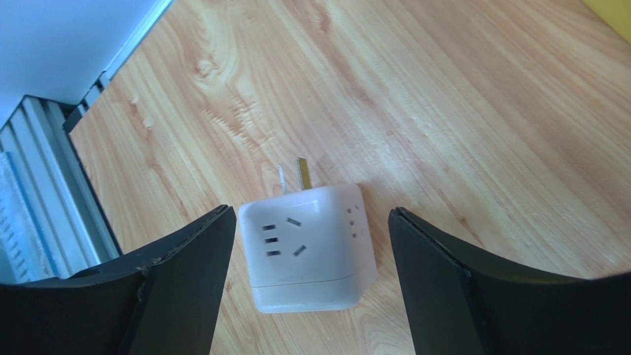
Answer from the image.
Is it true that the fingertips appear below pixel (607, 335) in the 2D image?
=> No.
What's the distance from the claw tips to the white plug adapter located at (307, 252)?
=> 18 mm.
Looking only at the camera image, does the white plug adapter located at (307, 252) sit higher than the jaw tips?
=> No.
